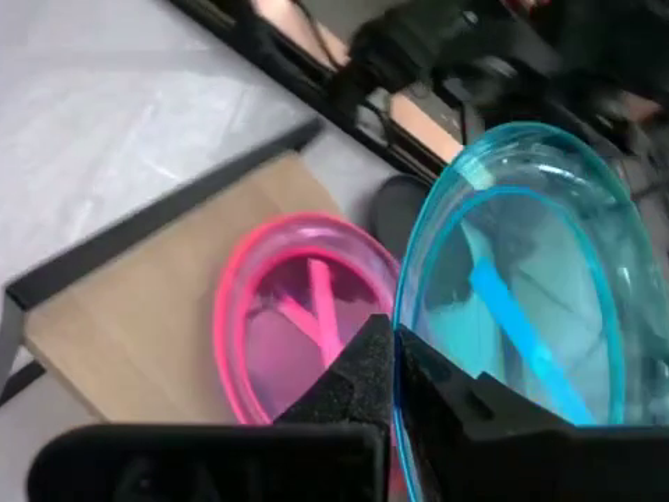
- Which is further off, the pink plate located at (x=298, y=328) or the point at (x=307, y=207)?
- the point at (x=307, y=207)
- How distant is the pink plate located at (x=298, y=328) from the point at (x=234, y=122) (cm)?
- approx. 30.0 cm
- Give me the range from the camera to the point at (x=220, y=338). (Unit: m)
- approx. 0.199 m
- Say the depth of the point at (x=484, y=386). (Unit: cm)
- approx. 6.9 cm
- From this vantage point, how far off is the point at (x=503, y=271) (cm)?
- approx. 15.4 cm
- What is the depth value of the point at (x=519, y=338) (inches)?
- approx. 6.0 in
